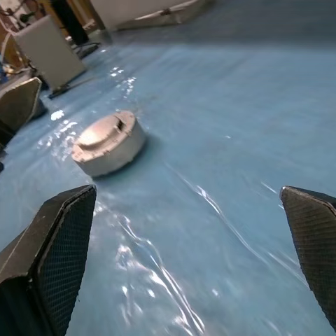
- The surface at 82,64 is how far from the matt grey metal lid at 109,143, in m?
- Approx. 0.602 meters
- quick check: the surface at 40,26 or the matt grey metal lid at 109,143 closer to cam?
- The matt grey metal lid at 109,143
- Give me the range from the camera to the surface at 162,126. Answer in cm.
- Approx. 36.4 centimeters
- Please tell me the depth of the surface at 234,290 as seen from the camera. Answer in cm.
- Approx. 16.7 centimeters
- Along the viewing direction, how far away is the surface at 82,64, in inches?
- Approx. 32.0 inches
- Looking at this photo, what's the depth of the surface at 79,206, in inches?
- Approx. 3.3 inches
